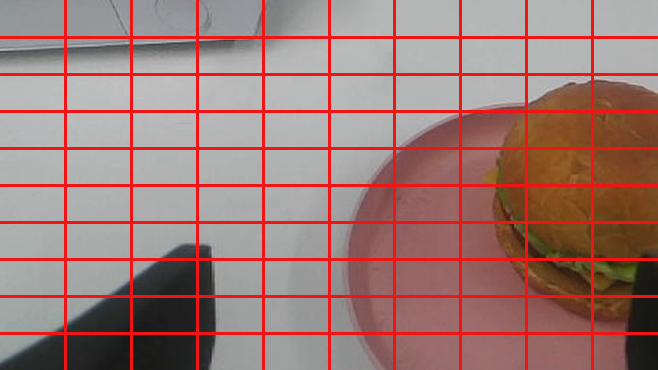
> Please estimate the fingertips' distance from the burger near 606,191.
19.8 centimeters
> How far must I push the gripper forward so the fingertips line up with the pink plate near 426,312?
20.5 centimeters
